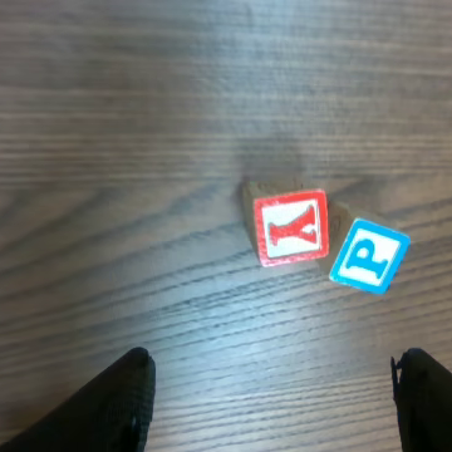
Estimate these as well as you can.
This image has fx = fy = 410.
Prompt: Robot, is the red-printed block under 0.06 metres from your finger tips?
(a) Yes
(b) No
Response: (b) No

